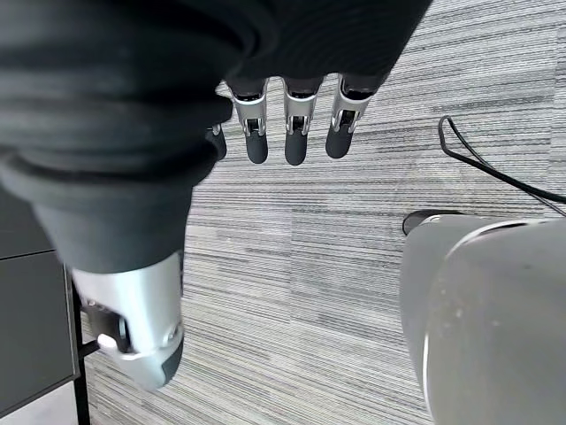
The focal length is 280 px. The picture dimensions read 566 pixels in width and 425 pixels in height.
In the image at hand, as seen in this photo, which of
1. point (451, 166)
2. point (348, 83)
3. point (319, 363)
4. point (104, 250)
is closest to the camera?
point (104, 250)

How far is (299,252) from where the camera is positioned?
25.47 inches

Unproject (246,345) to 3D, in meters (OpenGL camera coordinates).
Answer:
(-0.063, -0.327, -0.768)

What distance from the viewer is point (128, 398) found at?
108.2cm

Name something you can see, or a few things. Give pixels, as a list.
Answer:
- dark cabinet [31,328]
- grey striped floor [301,292]

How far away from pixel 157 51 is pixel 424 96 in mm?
566

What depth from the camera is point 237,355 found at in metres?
0.789

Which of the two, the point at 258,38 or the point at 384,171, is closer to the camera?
the point at 258,38

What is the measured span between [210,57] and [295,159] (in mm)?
122

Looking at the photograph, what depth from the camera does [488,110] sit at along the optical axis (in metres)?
0.451

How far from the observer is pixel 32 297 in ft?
2.174

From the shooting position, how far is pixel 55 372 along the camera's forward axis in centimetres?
71.8

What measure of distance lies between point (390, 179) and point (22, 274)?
83.5cm

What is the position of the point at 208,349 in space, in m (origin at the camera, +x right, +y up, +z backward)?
(-0.185, -0.370, -0.845)

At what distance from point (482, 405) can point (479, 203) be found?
45.0 centimetres

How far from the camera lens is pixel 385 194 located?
1.775ft

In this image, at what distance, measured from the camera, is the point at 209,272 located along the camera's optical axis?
0.803m

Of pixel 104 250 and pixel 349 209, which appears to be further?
pixel 349 209
